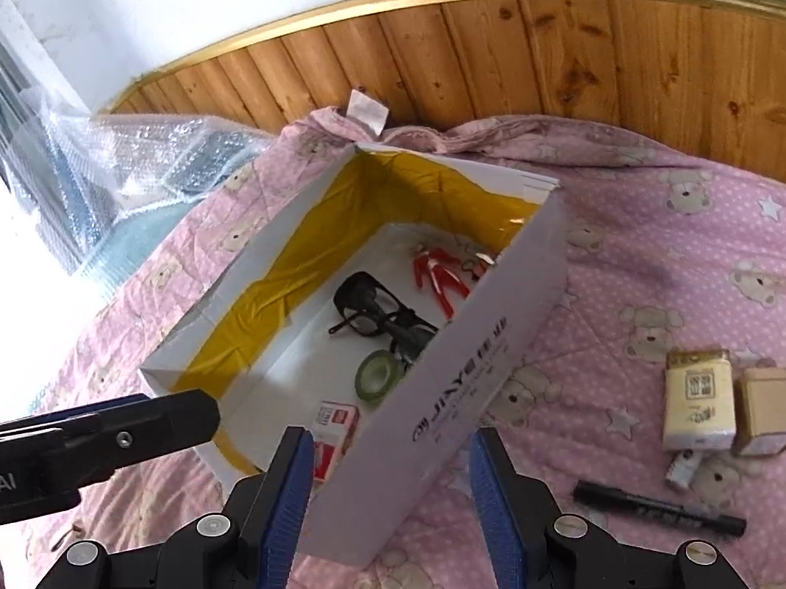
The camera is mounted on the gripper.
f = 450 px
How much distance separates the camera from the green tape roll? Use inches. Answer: 16 inches
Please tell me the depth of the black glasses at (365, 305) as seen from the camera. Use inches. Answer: 17 inches
